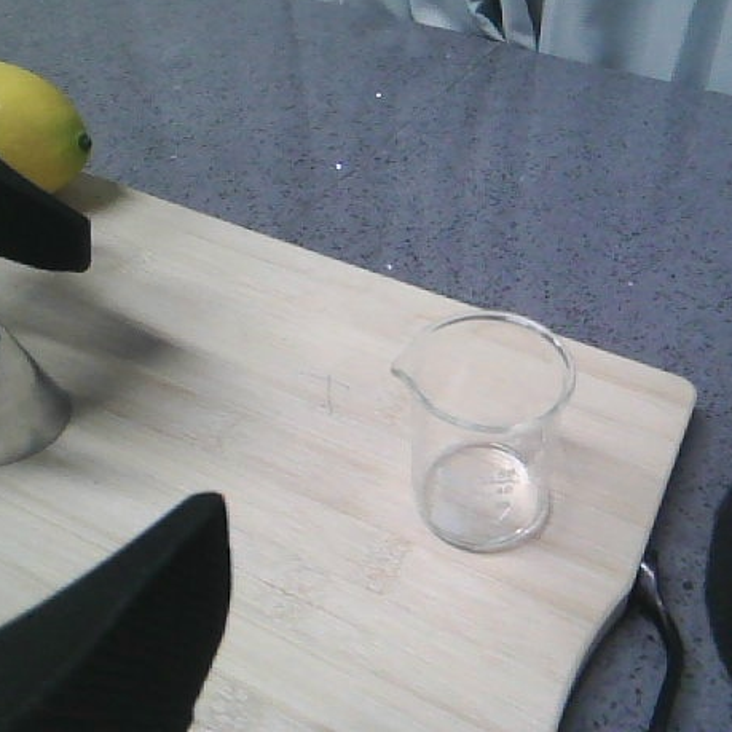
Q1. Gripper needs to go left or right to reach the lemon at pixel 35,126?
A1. left

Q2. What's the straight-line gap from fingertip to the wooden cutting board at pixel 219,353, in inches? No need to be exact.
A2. 9

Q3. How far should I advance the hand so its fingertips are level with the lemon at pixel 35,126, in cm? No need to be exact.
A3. 25

